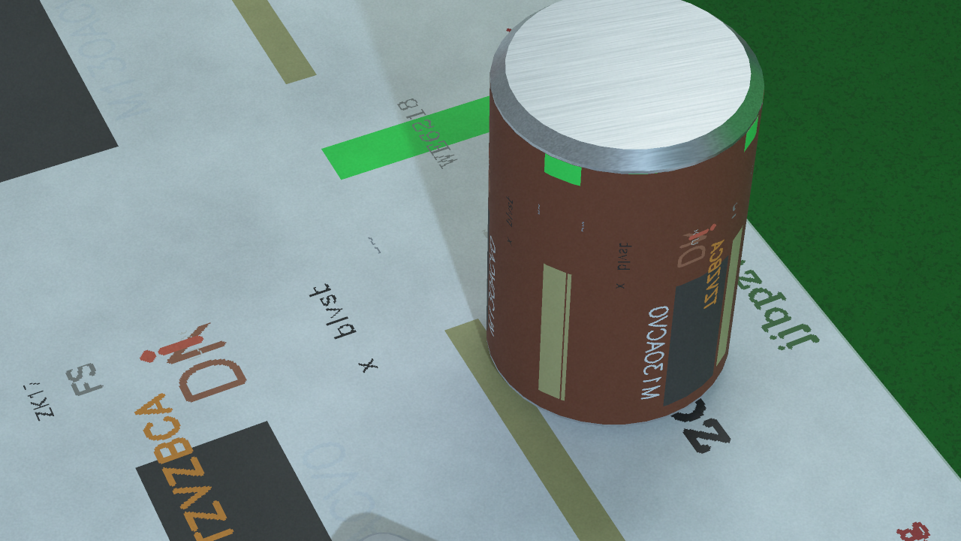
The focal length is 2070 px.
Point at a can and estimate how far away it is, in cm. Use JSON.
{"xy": [618, 205], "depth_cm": 54.3}
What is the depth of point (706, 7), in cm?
218.8
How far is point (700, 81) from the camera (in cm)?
55.3
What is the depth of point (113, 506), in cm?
59.1
